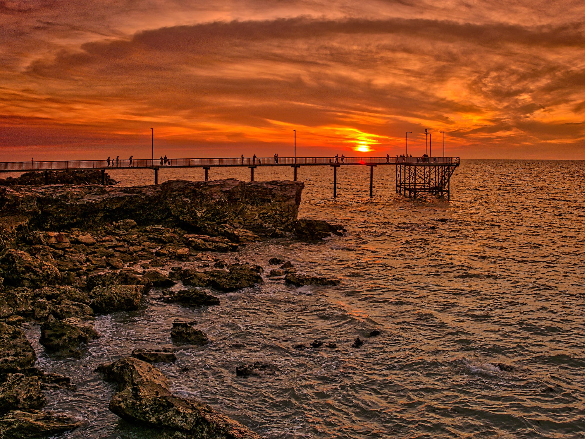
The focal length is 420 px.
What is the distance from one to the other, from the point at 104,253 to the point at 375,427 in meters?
23.5

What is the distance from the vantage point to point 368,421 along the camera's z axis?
11.7 metres

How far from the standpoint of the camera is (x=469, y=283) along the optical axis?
25109 millimetres

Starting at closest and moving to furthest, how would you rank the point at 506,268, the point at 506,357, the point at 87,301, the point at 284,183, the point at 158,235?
the point at 506,357
the point at 87,301
the point at 506,268
the point at 158,235
the point at 284,183

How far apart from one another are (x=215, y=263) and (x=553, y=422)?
21.0 metres

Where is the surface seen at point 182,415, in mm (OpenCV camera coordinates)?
(-2763, 4920, 10555)

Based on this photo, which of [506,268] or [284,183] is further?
[284,183]

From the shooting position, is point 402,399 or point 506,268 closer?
point 402,399

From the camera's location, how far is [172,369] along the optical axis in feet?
45.7

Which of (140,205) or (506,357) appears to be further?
(140,205)

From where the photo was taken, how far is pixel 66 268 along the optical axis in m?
24.2

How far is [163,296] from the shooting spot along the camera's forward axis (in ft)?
70.6

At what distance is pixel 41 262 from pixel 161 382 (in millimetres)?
13942

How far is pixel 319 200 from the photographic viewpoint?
75.1 metres

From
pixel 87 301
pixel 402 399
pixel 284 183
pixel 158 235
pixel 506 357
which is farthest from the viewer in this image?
pixel 284 183

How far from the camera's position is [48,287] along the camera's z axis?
20.0 m

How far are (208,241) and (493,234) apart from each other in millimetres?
27901

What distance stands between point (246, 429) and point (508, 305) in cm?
1593

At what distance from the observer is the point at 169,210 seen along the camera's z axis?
130ft

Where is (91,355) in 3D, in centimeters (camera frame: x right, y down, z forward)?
(-708, 478, 1483)

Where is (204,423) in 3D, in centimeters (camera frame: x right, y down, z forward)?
(-219, 505, 1042)

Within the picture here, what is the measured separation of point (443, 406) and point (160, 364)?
9120mm

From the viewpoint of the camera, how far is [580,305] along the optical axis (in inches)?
827
